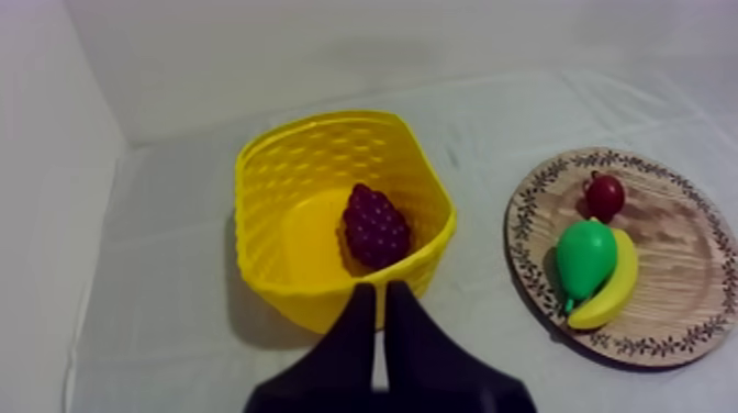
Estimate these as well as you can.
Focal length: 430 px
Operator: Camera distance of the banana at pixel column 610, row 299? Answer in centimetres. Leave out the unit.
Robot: 35.5
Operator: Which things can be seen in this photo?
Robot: There is a yellow basket, a purple bunch of grapes, a round plate, a banana, a green fruit, a small red fruit and a dark gripper.
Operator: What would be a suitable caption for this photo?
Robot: A robot gripper reaches toward a yellow basket beside a plate of toy fruit.
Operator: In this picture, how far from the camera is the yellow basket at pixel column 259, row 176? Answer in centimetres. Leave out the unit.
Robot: 47.4
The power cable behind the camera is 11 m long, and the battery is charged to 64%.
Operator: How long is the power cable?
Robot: 11 m
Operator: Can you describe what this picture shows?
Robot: A dark gripper is in front of a yellow basket holding a purple bunch of grapes, with a round patterned plate of toy fruit to the right on a pale surface.
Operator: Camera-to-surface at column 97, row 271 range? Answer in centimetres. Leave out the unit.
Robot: 49.2
